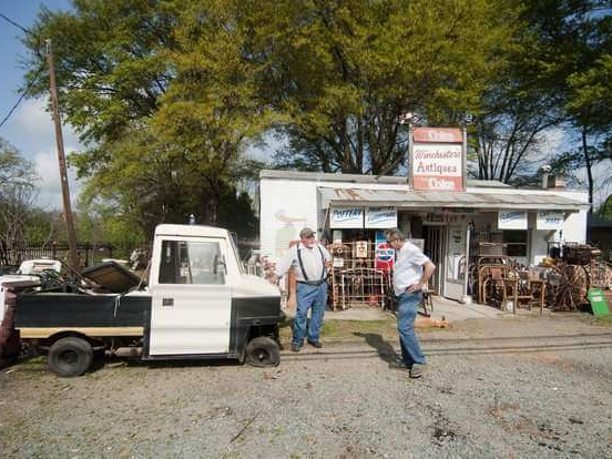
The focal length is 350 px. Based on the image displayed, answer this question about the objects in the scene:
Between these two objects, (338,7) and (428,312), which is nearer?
(428,312)

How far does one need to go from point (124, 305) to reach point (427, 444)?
3708mm

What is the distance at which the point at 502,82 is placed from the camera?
58.1ft

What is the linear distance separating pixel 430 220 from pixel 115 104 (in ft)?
53.3

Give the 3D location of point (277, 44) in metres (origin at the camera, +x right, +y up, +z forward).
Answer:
(-1.29, 8.53, 16.12)

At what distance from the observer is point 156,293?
14.4 ft

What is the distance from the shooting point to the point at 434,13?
13916 mm

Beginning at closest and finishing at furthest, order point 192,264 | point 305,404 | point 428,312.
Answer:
point 305,404, point 192,264, point 428,312

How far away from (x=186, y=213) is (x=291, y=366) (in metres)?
18.6

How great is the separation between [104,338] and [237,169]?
17.3 meters

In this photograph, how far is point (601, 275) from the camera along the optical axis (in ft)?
29.9

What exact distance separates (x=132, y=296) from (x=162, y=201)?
17.5 m

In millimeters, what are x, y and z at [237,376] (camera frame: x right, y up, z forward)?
(-878, -1904, 4536)

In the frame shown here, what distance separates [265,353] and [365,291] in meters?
4.96

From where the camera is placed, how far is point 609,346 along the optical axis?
20.1ft

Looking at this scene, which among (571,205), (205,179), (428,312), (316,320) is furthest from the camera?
(205,179)

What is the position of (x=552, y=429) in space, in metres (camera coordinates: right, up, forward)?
(2.42, -1.96, 3.33)

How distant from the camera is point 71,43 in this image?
1839 cm

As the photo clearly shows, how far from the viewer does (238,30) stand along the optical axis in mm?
15415

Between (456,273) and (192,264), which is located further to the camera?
(456,273)

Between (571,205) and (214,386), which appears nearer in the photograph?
(214,386)

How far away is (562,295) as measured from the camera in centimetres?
895

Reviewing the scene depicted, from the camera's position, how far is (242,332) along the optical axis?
467 centimetres
